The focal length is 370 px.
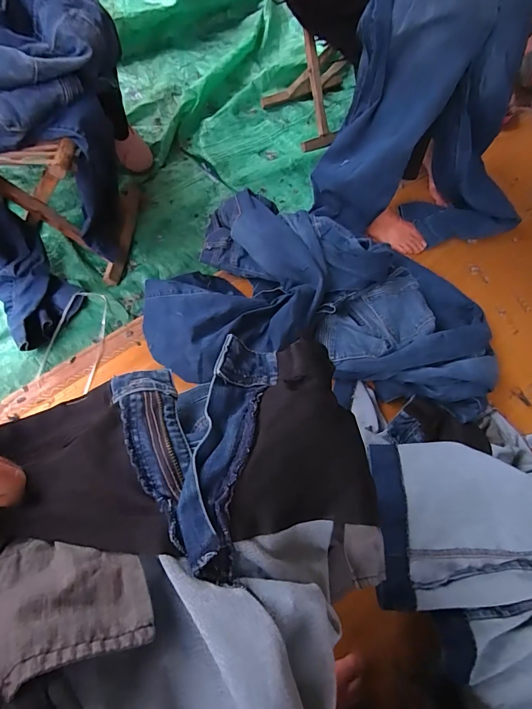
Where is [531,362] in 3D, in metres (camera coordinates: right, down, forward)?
(0.593, 0.017, 0.835)

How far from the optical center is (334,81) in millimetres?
1279

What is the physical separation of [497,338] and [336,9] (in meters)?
0.81

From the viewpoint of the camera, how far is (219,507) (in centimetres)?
24.1

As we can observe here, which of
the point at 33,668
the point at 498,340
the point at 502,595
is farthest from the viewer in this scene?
the point at 498,340

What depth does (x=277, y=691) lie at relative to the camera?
18.6 centimetres

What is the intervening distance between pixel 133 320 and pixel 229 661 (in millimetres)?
731

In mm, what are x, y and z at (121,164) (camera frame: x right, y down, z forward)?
(-405, -533, 1048)

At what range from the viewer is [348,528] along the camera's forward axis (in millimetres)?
289

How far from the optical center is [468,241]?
38.35 inches

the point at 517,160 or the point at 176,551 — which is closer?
the point at 176,551

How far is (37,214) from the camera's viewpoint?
0.79 m

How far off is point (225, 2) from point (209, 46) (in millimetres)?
181

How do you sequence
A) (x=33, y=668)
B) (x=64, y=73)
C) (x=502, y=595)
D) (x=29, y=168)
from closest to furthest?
(x=33, y=668)
(x=502, y=595)
(x=64, y=73)
(x=29, y=168)

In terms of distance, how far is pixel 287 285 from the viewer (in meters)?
0.77

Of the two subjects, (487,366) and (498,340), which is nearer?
(487,366)

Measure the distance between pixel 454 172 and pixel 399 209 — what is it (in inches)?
7.10

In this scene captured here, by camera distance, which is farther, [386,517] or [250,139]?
[250,139]

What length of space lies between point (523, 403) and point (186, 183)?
1.00 meters

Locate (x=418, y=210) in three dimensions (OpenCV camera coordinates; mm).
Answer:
(408, -386, 1000)

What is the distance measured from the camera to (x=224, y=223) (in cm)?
91.2

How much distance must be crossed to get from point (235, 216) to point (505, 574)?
2.594 feet

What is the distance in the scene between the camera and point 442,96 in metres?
0.69
